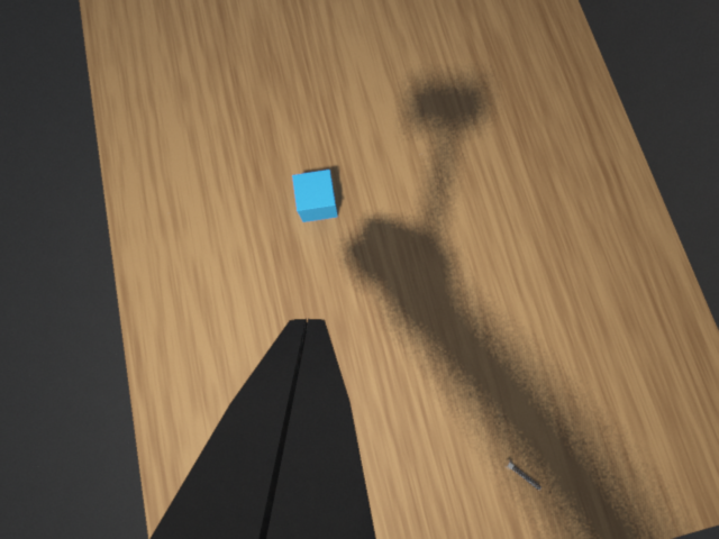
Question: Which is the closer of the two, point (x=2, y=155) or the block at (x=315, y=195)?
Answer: The block at (x=315, y=195)

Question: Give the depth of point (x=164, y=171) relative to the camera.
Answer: 40.3 cm

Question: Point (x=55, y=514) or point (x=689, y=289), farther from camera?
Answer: Point (x=55, y=514)

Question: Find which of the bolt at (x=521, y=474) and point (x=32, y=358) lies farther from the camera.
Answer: Point (x=32, y=358)

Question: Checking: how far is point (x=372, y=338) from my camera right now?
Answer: 37.0 cm

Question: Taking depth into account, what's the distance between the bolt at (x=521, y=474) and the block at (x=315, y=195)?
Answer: 35.0 cm

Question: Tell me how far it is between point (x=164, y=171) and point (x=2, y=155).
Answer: 163.7 cm

